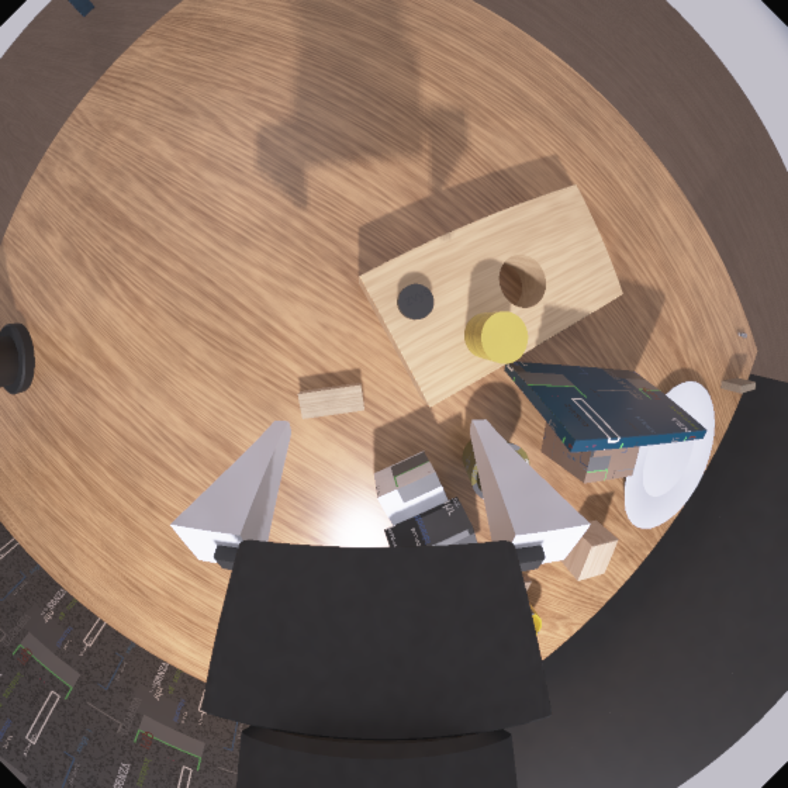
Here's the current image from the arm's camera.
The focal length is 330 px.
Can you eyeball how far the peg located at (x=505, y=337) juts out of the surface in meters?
0.04 m
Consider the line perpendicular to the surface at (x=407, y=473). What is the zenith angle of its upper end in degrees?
90 degrees
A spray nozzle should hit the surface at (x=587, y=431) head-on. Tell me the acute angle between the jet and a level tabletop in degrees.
18 degrees
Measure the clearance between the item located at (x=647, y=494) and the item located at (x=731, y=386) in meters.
0.05 m
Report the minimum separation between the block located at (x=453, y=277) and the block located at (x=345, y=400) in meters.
0.04 m
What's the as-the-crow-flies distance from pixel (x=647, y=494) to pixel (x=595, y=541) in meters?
0.14 m
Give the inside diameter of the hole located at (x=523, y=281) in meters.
0.04 m
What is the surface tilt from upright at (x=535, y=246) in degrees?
90 degrees
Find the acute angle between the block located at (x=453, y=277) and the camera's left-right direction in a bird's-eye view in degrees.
28 degrees
